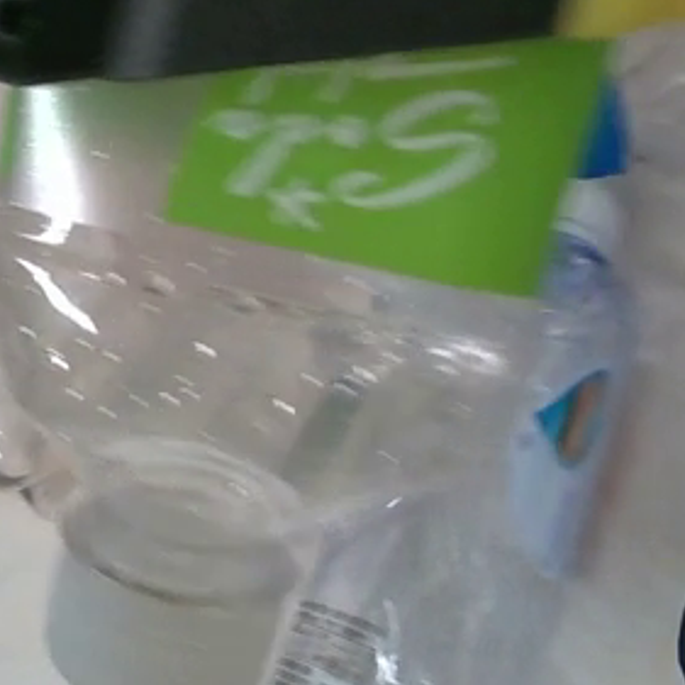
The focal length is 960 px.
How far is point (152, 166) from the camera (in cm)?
10.1
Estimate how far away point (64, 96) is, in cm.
10.0
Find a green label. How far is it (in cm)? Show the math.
Pixel: (366, 162)
Edge pixels: (212, 94), (574, 174)
Span in pixels = √((574 − 212)² + (174 − 94)²) = 371 px
Actual span ≈ 3.9 cm
Depth = focal length × actual span / span in pixels = 960 × 3.9 / 371 = 10.1 cm
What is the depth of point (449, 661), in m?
0.24
